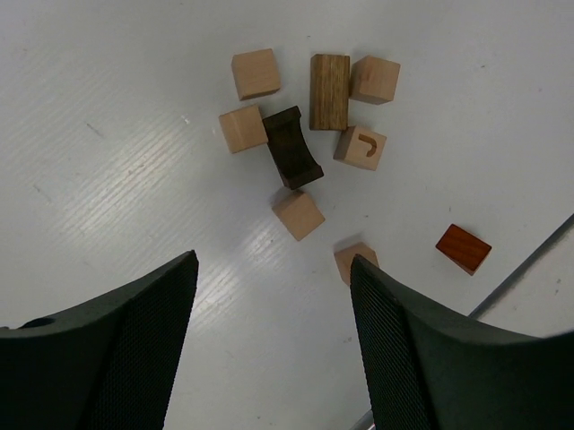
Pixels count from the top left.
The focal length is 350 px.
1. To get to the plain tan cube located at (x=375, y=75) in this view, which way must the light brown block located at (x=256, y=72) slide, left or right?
right
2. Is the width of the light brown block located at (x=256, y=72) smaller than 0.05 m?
yep
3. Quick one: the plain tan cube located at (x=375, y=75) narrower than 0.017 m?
nope
